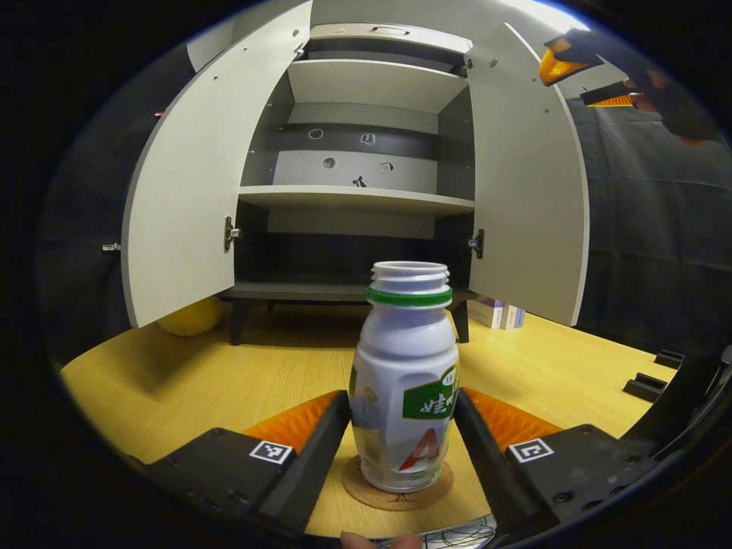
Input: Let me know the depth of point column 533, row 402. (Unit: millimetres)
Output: Somewhere near 252 mm.
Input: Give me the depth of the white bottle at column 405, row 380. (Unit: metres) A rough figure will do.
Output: It's 0.09 m away.
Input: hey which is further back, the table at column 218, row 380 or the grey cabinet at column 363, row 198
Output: The grey cabinet is the more distant one.
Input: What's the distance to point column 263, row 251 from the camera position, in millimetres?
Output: 634 mm from the camera.
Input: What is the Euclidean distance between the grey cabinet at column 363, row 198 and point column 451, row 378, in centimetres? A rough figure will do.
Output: Somewhere around 43 cm.
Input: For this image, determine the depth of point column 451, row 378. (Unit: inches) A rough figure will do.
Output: The camera is 4 in from point column 451, row 378.
